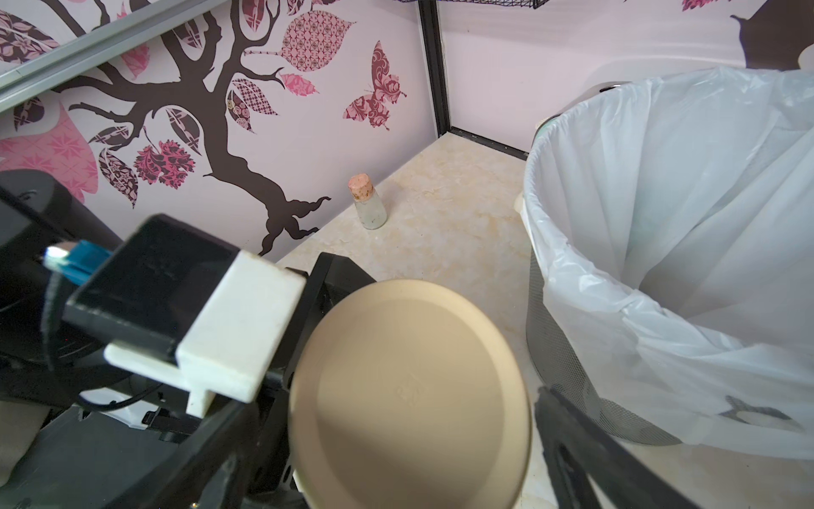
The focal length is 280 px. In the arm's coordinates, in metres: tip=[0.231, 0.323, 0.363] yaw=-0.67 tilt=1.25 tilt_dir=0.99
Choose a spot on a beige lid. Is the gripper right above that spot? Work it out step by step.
Beige lid: pixel (411, 416)
Spot straight below the gripper: (399, 408)
Error right in the picture ≈ 0.004 m
Error up in the picture ≈ -0.002 m
Picture right, in the arm's axes = (cos(yaw), sin(yaw)) = (cos(-0.67), sin(-0.67)) = (0.784, -0.621)
Picture up, in the arm's axes = (-sin(yaw), cos(yaw)) = (0.621, 0.784)
Move = error right * picture right + error up * picture up = 0.004 * (0.784, -0.621) + (-0.002) * (0.621, 0.784) = (0.002, -0.004) m
Goal = tip + move = (0.231, 0.323) + (0.002, -0.004) = (0.233, 0.319) m
Distance to move = sqrt(0.002^2 + (-0.004)^2) = 0.004 m
Lined up (within 0.02 m)? 0.004 < 0.02, so yes
